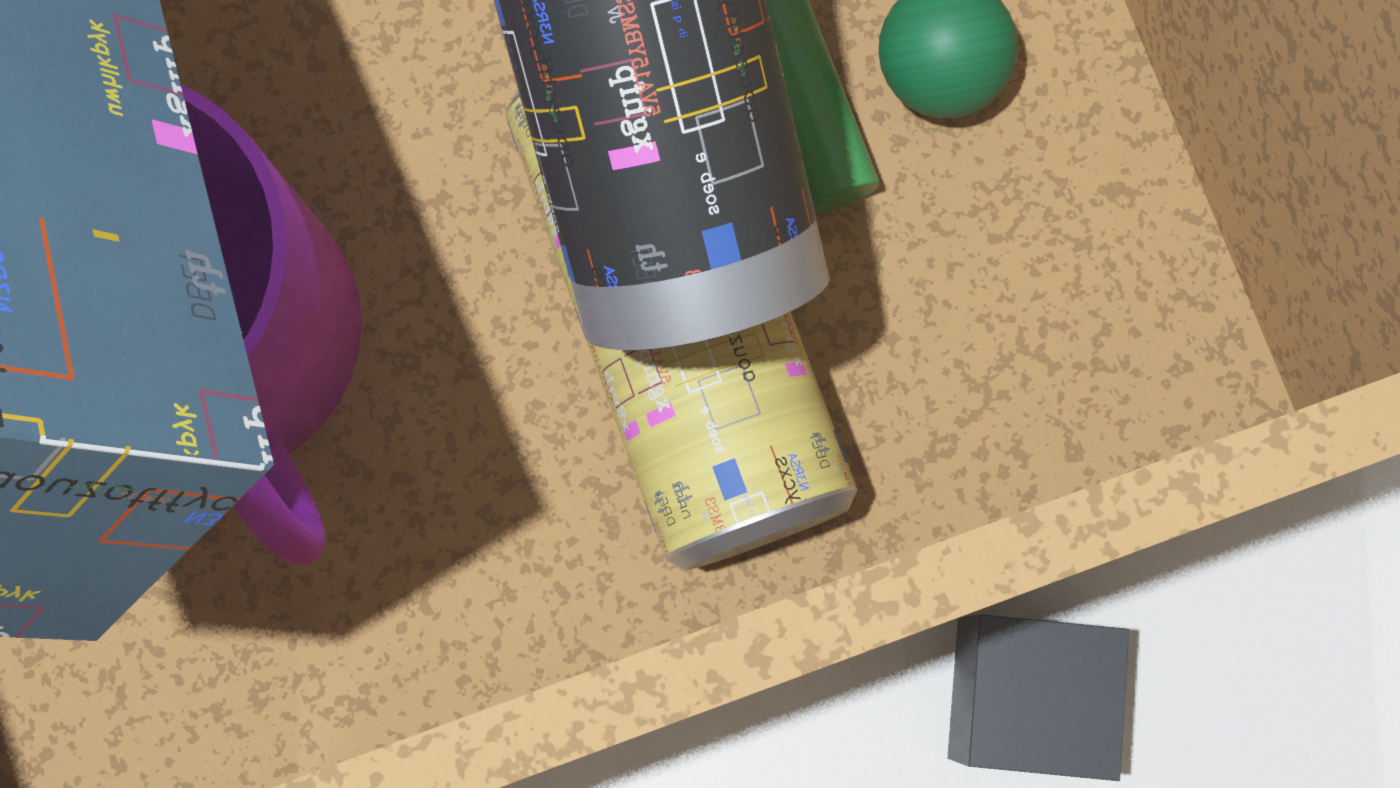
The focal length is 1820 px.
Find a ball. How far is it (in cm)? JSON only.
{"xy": [947, 54], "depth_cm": 48.2}
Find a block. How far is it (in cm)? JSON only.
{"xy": [1039, 696], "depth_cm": 45.9}
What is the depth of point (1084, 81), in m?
0.518
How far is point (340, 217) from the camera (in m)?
0.511
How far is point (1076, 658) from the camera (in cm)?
46.0
